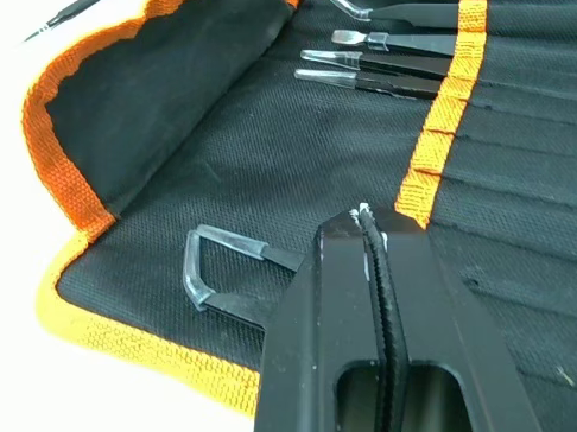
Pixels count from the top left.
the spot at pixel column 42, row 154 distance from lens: 12.0 cm.
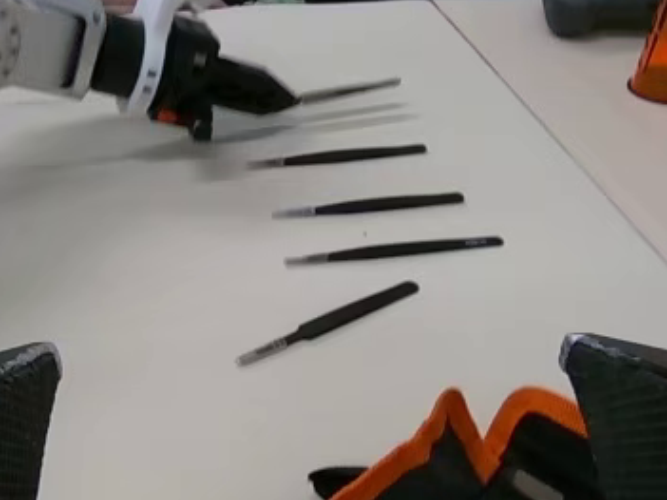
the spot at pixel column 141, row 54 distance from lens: 42.9 cm.
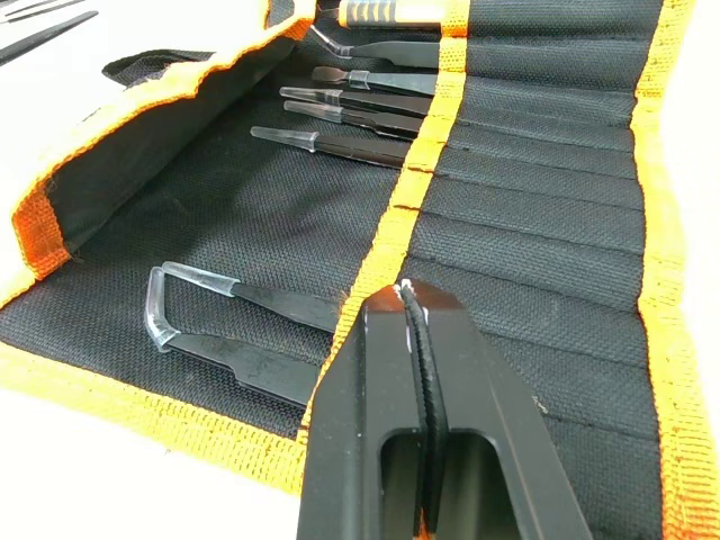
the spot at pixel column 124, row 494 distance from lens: 9.0 cm.
